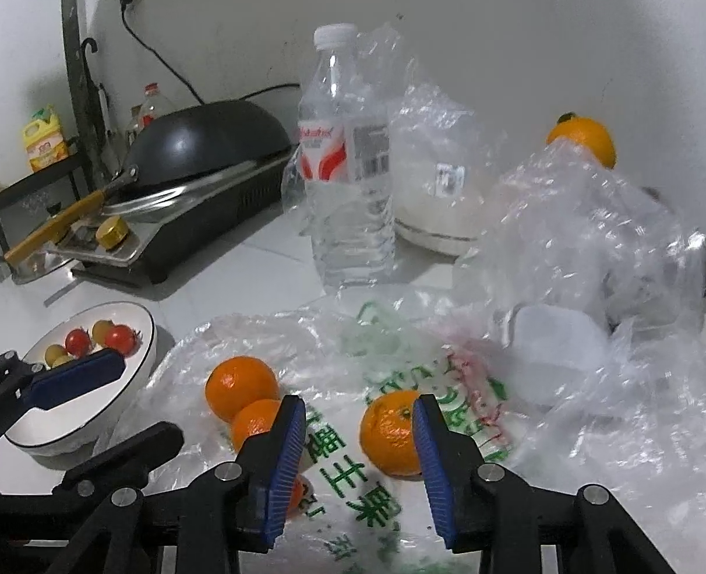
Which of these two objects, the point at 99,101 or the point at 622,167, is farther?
the point at 99,101

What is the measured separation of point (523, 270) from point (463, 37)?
0.459 m

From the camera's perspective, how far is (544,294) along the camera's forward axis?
0.167 metres

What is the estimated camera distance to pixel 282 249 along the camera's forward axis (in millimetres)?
422

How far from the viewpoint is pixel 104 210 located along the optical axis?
1.390ft

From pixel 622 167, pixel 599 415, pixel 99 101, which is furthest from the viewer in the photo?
pixel 99 101

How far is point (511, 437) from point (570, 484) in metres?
0.044

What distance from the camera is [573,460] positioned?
143 millimetres

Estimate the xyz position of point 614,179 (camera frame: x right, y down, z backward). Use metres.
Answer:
(0.141, -0.061, -0.149)

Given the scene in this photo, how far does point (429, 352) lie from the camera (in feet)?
0.691

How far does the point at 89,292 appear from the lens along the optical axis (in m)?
0.402

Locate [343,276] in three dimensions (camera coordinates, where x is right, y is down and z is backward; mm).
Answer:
(-8, -9, -303)

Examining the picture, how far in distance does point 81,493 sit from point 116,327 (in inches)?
8.75

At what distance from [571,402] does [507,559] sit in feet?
0.415

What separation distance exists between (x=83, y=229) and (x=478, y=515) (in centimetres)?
56.7

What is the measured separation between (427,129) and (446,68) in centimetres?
25.2

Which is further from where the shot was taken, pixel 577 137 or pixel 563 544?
pixel 577 137

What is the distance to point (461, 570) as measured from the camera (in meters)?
0.115

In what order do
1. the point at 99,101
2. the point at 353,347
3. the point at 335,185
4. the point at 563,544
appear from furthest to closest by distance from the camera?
the point at 99,101 > the point at 335,185 > the point at 353,347 > the point at 563,544

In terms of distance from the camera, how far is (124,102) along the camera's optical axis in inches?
32.10

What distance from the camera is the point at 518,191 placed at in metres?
0.187

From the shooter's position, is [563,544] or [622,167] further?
[622,167]

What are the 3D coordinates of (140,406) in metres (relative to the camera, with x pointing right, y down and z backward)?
(-0.127, 0.069, -0.177)
